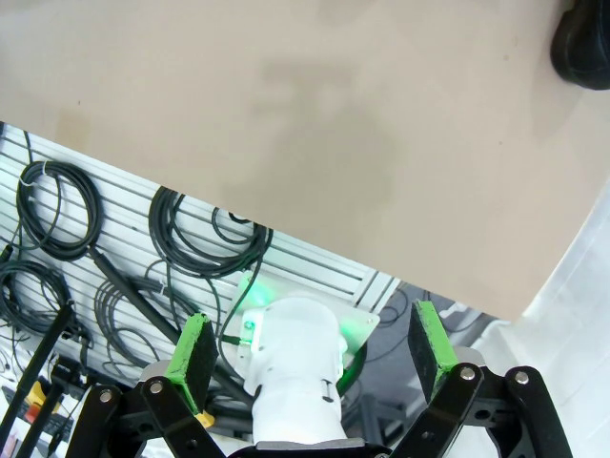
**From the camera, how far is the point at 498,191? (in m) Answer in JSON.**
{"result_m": 0.327}

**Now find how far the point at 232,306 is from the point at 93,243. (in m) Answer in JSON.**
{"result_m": 0.256}

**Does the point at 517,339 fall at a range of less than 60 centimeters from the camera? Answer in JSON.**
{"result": false}

